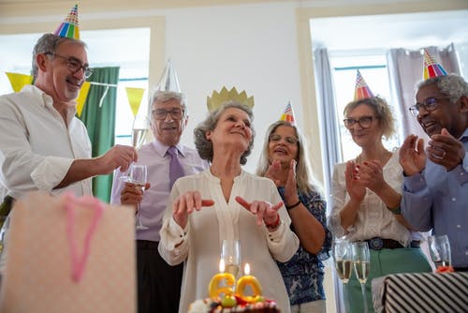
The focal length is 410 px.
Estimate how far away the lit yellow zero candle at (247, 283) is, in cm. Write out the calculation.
Endpoints: (247, 263), (247, 302)
Real span ≈ 8.7 cm
Apparent span = 302 - 263 = 39 px
Distance from the camera = focal length * real span / apparent span = 410 * 8.7 / 39 = 91.5 cm
